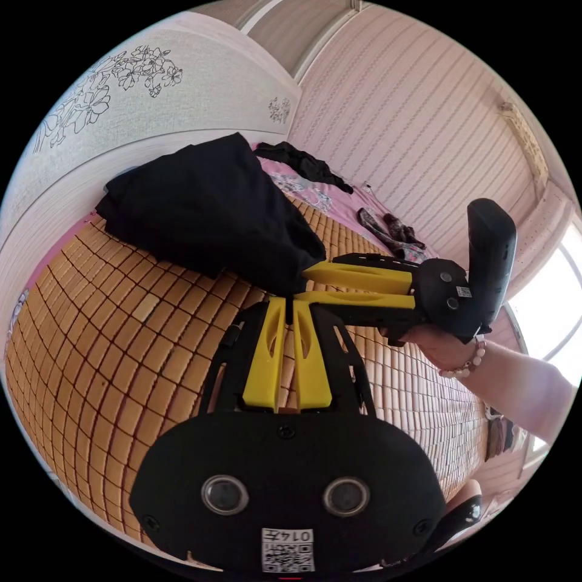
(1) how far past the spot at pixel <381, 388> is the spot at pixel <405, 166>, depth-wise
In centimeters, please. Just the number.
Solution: 78.9
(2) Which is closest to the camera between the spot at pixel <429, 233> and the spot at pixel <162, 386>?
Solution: spot at pixel <162, 386>
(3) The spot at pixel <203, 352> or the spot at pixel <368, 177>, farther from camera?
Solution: spot at pixel <368, 177>
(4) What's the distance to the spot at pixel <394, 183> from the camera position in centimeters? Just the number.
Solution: 117.9
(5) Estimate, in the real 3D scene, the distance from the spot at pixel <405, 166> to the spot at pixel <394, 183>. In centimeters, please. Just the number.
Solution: 19.8
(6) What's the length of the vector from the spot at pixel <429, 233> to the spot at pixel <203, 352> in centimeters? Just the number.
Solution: 212.0
